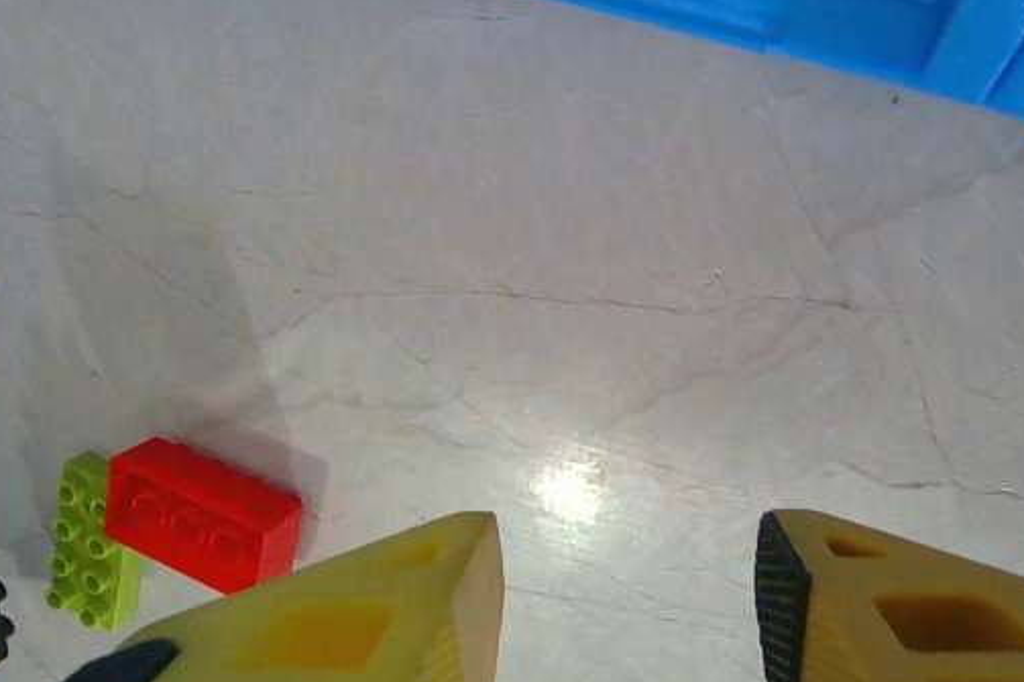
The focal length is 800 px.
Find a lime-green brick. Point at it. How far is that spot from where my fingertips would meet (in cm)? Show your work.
Where the fingertips would meet: at (630, 555), depth ≈ 9.3 cm
Lime-green brick: at (94, 571), depth ≈ 29.6 cm
Ahead = object depth - fingertip depth = 29.6 - 9.3 = 20.3 cm
Right of the fingertips ≈ -19.7 cm
Down from the fingertips ≈ 8.4 cm
Distance = √(ahead² + right² + down²) = √(20.3² + (-19.7)² + 8.4²) = 29.5 cm
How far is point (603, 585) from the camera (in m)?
0.251
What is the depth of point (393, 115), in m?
0.240
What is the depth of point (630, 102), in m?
0.219
